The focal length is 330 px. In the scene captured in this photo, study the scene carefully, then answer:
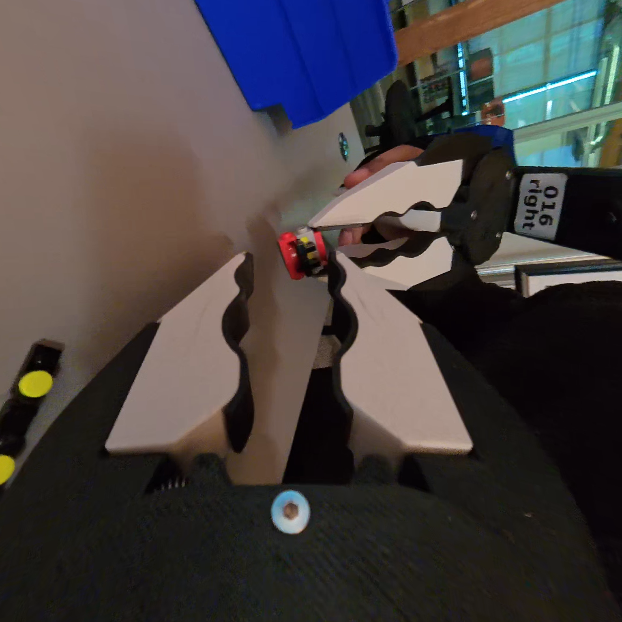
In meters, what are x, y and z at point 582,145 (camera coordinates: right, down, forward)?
(3.092, -1.924, 3.771)

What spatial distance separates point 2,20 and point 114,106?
39 millimetres

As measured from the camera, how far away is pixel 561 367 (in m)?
0.275

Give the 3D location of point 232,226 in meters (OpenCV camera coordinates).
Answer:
(-0.050, -0.054, 0.198)

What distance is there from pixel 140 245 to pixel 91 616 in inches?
5.11

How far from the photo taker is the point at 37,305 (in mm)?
106

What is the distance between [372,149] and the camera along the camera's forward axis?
2098mm

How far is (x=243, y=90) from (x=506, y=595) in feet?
0.837

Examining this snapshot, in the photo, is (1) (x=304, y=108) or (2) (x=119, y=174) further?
(1) (x=304, y=108)

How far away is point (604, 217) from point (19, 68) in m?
0.268

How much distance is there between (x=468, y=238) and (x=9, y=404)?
9.21 inches

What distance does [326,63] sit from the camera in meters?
0.179

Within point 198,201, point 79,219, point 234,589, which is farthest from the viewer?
point 198,201

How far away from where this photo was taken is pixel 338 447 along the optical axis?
280 millimetres

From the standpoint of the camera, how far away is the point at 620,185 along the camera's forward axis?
0.553ft

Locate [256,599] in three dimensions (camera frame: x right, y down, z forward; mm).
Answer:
(-7, 37, 44)

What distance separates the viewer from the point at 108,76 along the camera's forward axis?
0.420 feet

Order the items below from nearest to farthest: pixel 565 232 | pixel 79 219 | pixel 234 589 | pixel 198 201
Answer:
pixel 234 589, pixel 79 219, pixel 198 201, pixel 565 232

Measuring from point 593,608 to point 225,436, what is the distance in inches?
2.44

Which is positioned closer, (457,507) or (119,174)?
(457,507)

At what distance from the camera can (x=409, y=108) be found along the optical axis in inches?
77.19

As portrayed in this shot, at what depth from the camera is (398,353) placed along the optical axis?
8.6cm
